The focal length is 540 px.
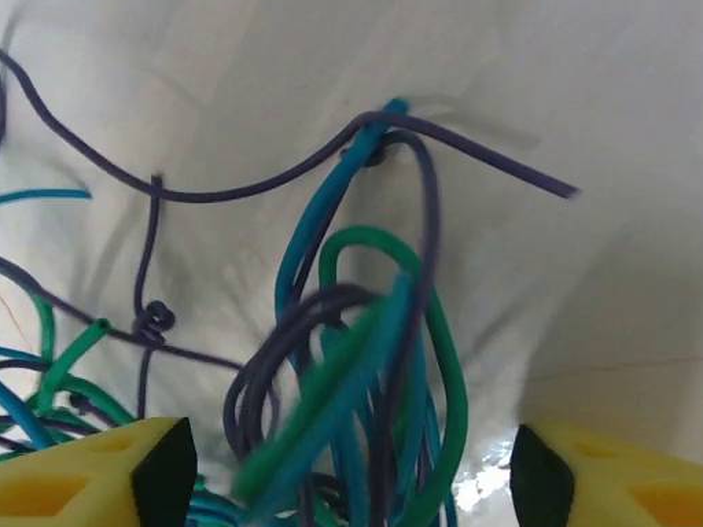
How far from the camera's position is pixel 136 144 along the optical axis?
0.11m

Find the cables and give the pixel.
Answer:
[349, 362]

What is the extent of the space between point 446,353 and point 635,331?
0.098ft

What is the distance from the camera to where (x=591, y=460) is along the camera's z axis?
0.249 ft

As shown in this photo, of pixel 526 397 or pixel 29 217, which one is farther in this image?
pixel 29 217

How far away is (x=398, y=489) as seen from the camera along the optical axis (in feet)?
0.29

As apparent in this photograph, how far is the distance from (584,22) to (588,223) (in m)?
0.03

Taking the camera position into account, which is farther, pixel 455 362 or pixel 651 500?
pixel 455 362

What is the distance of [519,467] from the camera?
0.09 m

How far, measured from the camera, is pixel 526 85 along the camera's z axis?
7.9 cm

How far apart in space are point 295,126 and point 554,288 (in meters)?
0.05

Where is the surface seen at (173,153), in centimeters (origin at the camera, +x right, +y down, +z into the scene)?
(-3.5, -2.2, 10.6)

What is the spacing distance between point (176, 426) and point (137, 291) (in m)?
0.04

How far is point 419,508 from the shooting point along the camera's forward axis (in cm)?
8.5

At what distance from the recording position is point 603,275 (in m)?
0.08

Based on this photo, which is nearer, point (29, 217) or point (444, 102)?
point (444, 102)

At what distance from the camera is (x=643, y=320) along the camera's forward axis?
0.09m

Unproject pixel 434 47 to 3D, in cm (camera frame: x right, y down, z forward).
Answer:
(1.3, -3.3, 8.1)
